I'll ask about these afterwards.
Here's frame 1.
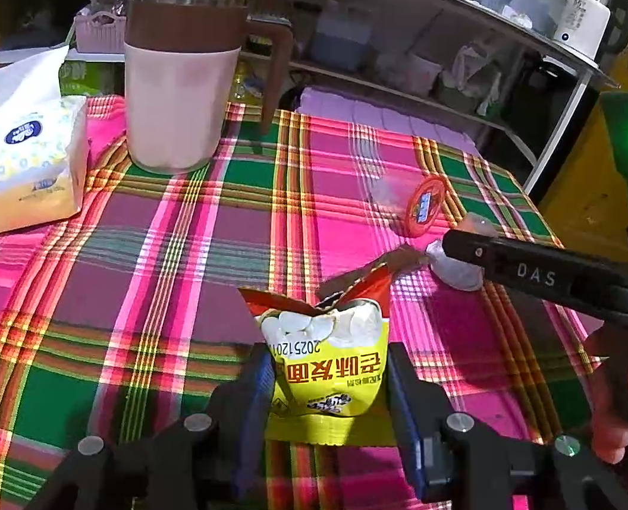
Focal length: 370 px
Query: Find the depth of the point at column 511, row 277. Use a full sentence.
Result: The point at column 511, row 277 has a depth from the camera of 14.1 centimeters.
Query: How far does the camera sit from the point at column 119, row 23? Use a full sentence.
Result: From the viewpoint of this photo, the point at column 119, row 23 is 64.0 centimeters away.
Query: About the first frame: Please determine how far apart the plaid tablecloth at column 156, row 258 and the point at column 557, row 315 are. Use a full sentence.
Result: A straight line from the plaid tablecloth at column 156, row 258 to the point at column 557, row 315 would be 28.5 centimeters long.
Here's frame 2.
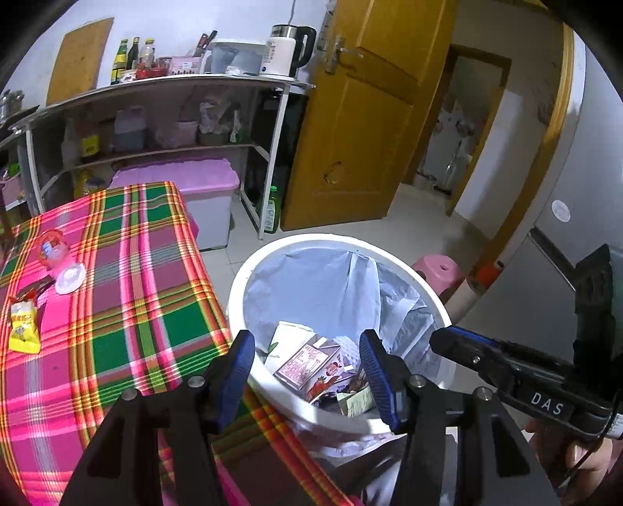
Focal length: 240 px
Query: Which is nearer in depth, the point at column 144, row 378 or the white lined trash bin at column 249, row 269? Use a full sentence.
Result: Of the point at column 144, row 378 and the white lined trash bin at column 249, row 269, the one in front from the camera's view is the point at column 144, row 378.
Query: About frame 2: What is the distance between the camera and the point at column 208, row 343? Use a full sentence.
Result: The point at column 208, row 343 appears at a camera distance of 17.5 centimeters.
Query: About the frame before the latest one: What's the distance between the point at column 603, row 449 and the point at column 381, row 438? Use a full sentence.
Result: Measured point to point, the point at column 603, row 449 and the point at column 381, row 438 are 12.8 centimeters apart.
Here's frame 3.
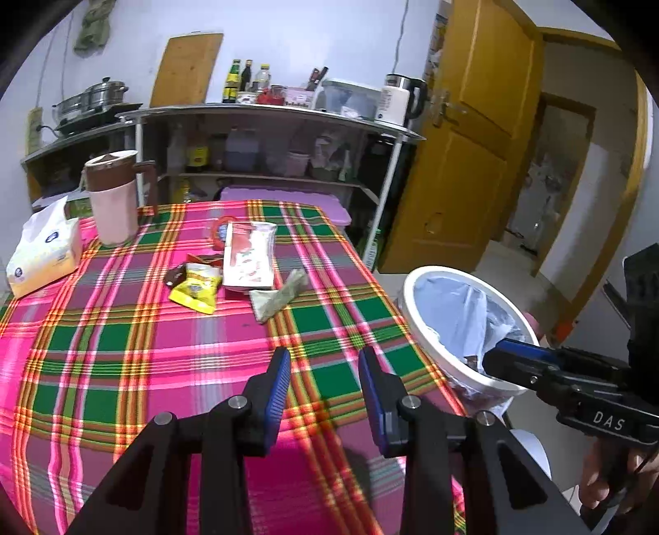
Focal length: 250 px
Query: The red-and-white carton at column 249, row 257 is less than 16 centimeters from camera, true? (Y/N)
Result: N.
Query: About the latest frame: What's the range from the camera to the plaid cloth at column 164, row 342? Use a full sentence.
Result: The depth of the plaid cloth at column 164, row 342 is 19.5 centimeters.
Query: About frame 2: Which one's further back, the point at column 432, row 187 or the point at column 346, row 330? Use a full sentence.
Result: Between the point at column 432, row 187 and the point at column 346, row 330, the object deeper in the scene is the point at column 432, row 187.
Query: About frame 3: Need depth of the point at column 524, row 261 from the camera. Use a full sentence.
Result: Along the camera's viewing axis, the point at column 524, row 261 is 220.8 centimeters out.
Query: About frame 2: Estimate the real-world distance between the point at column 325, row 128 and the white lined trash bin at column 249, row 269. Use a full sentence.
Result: distance from the point at column 325, row 128 to the white lined trash bin at column 249, row 269 is roughly 92.3 centimeters
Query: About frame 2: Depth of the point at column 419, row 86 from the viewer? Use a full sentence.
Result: The point at column 419, row 86 sits 92.6 centimeters from the camera.
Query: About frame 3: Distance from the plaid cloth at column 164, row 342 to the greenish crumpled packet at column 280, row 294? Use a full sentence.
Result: Measured point to point, the greenish crumpled packet at column 280, row 294 and the plaid cloth at column 164, row 342 are 12.3 centimeters apart.
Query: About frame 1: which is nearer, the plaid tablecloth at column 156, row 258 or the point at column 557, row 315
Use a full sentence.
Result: When the plaid tablecloth at column 156, row 258 and the point at column 557, row 315 are compared by distance to the camera, the closer is the plaid tablecloth at column 156, row 258.
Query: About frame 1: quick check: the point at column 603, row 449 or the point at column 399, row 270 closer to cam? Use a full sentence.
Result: Comparing the point at column 603, row 449 and the point at column 399, row 270, the smaller distance from the camera belongs to the point at column 603, row 449.
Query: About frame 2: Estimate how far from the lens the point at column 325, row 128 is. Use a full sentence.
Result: The depth of the point at column 325, row 128 is 90.2 centimeters.
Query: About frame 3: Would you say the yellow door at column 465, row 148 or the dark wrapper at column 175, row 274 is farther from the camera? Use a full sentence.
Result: Comparing the yellow door at column 465, row 148 with the dark wrapper at column 175, row 274, the object at greater depth is the yellow door.
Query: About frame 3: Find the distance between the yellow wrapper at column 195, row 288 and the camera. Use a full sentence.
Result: The yellow wrapper at column 195, row 288 lies at roughly 23.6 centimeters from the camera.
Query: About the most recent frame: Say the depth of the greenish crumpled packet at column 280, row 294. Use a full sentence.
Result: The z-distance from the camera to the greenish crumpled packet at column 280, row 294 is 24.8 centimeters.
